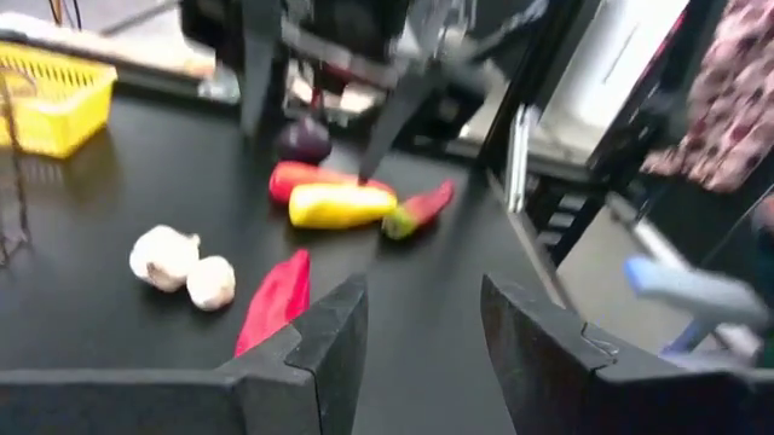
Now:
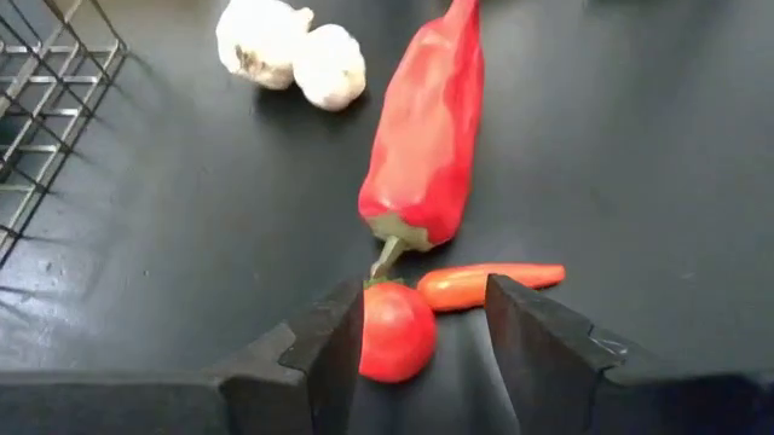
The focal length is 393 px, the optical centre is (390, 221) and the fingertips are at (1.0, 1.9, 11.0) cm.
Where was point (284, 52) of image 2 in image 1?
[182, 269]
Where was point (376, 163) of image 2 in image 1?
[241, 350]
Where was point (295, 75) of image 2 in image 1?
[187, 284]
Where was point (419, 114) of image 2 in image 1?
[269, 320]
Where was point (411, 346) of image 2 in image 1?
out of view
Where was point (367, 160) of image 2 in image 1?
[232, 347]
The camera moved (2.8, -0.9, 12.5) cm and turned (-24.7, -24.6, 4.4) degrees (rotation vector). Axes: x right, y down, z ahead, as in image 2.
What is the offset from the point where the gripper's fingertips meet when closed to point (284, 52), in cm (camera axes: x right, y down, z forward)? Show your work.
Match in image 1: (182, 269)
Lens distortion: small
Corrected for the turn = (182, 269) rotated by (24.7, 24.6, -4.4) degrees = (363, 106)
Shift in x = 363 - 284 = 79 px
Pixels from centre = 363 - 390 = -27 px
Depth = (focal length * move right - pixels from centre * move ahead) / shift = (393 * 2.8 - (-27) * 12.5) / 79 = (1100.4 - (-337.5)) / 79 = 1437.9 / 79 = 18.2 cm
Right of the camera = (x - centre x) * depth / focal length = (284 - 390) * 18.2 / 393 = -4.9 cm
Down from the camera = (y - centre y) * depth / focal length = (52 - 221) * 18.2 / 393 = -7.8 cm
From the fingertips = (right, down, depth) - fingertips = (-4.9, -7.8, 18.2) - (1.0, 1.9, 11.0) = (-5.9, -9.7, 7.2) cm
Between the fingers? no
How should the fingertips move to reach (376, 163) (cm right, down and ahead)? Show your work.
Match in image 1: (241, 350)
Lens distortion: small
Corrected for the turn = (241, 350) rotated by (24.7, 24.6, -4.4) degrees = (424, 175)
Shift in x = 424 - 376 = 48 px
Pixels from centre = 424 - 390 = 34 px
Depth = (focal length * move right - pixels from centre * move ahead) / shift = (393 * 2.8 - 34 * 12.5) / 48 = (1100.4 - 425) / 48 = 675.4 / 48 = 14.1 cm
Right of the camera = (x - centre x) * depth / focal length = (376 - 390) * 14.1 / 393 = -0.5 cm
Down from the camera = (y - centre y) * depth / focal length = (163 - 221) * 14.1 / 393 = -2.1 cm
From the fingertips = (right, down, depth) - fingertips = (-0.5, -2.1, 14.1) - (1.0, 1.9, 11.0) = (-1.5, -4.0, 3.1) cm
Between the fingers? no
